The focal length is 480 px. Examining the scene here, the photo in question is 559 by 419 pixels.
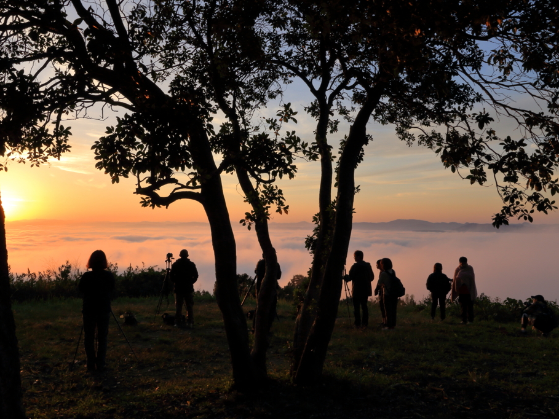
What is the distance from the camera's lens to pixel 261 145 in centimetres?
771

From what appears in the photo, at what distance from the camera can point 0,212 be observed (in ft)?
16.2

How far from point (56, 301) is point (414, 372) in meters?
15.5

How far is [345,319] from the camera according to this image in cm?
1677

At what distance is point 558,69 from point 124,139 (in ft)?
18.9

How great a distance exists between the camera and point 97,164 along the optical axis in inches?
265

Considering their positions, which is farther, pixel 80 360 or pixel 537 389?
pixel 80 360

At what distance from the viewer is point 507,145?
659 centimetres

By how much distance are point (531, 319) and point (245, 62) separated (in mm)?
11483

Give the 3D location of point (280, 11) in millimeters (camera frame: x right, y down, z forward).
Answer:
(12, -4396, 10620)

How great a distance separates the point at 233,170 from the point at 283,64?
4587mm

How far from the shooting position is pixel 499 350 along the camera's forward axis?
1229 cm

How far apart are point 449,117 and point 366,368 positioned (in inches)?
210

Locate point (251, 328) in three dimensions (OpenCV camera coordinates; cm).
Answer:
(-85, 360, 1442)

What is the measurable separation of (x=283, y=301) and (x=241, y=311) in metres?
15.0

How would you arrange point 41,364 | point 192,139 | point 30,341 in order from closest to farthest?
point 192,139, point 41,364, point 30,341

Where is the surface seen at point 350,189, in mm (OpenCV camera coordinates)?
(1202, -340, 8178)

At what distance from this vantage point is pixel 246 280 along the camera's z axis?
2548 cm

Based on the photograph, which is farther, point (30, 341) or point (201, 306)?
point (201, 306)

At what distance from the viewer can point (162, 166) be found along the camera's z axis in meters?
6.50

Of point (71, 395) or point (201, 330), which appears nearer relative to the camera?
point (71, 395)

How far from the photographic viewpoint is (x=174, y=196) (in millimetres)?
7434

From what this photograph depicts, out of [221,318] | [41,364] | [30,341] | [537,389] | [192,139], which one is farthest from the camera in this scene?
[221,318]
